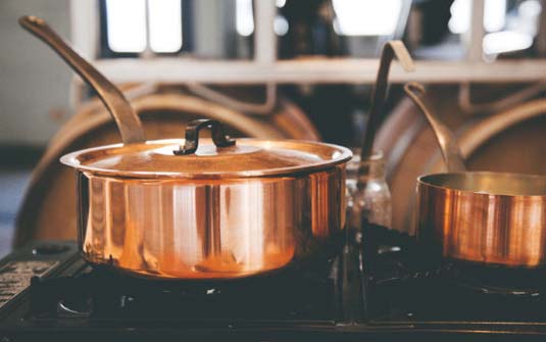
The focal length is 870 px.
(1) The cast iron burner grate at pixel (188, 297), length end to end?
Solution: 11.2 in.
